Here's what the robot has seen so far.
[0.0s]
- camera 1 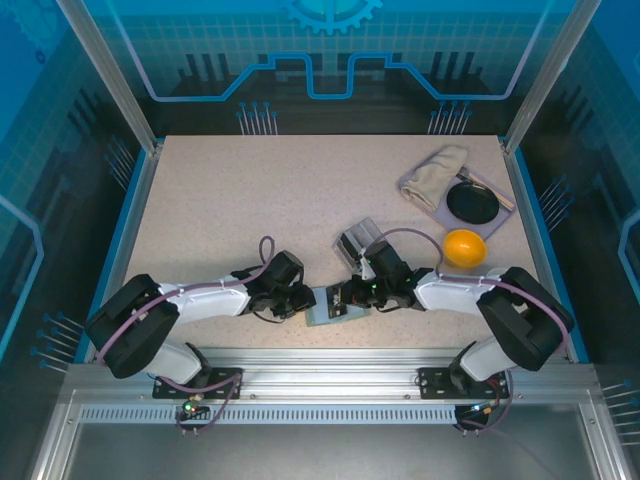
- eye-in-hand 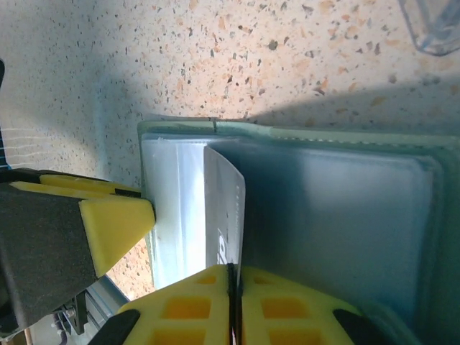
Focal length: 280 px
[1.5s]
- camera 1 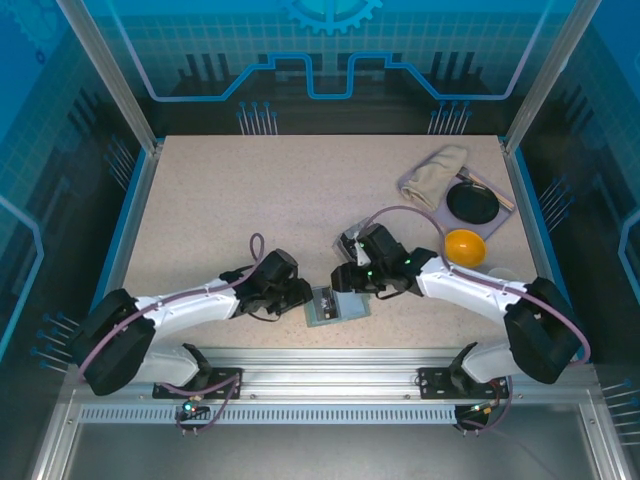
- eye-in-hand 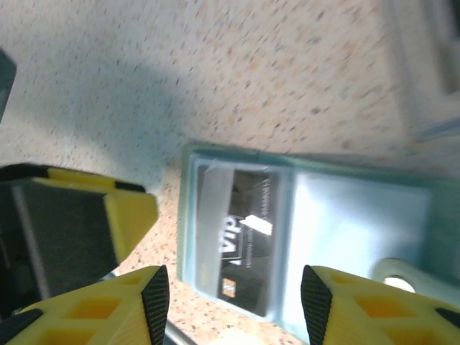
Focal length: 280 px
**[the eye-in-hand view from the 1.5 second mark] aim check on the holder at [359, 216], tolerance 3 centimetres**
no

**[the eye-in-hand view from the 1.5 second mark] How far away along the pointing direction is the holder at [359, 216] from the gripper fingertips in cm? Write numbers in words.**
five centimetres

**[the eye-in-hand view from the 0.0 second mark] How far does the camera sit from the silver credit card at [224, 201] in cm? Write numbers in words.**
eleven centimetres

